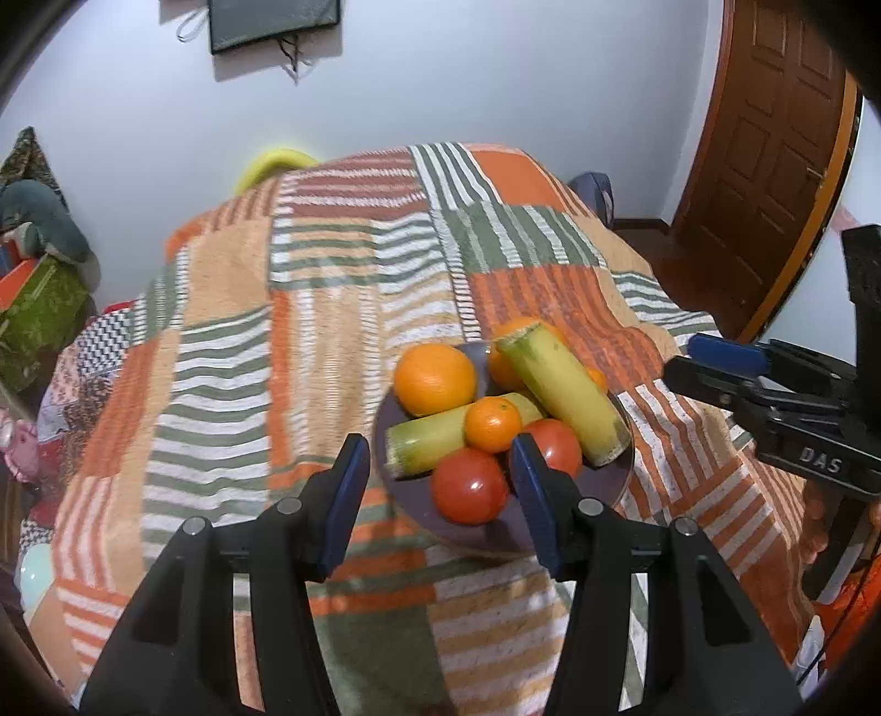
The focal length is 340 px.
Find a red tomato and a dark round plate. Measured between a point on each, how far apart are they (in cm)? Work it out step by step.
Red tomato: pixel (469, 486), depth: about 17.8 cm
Dark round plate: pixel (506, 535), depth: about 18.3 cm
Difference in the image plane: about 4.4 cm
Depth difference = 18.3 - 17.8 = 0.5 cm
Distance = sqrt(difference in the image plane^2 + depth difference^2) = sqrt(4.4^2 + 0.5^2) = 4.4 cm
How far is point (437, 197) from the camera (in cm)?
42.3
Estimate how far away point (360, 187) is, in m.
0.417
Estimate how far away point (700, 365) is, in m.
0.126
